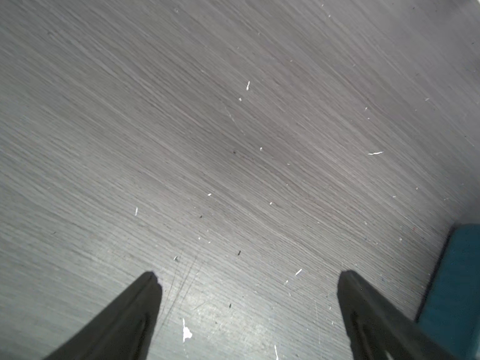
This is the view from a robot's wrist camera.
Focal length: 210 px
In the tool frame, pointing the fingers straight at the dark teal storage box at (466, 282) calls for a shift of 26.5 centimeters to the right and 14.2 centimeters down.
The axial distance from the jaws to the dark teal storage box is 10.1 centimeters.
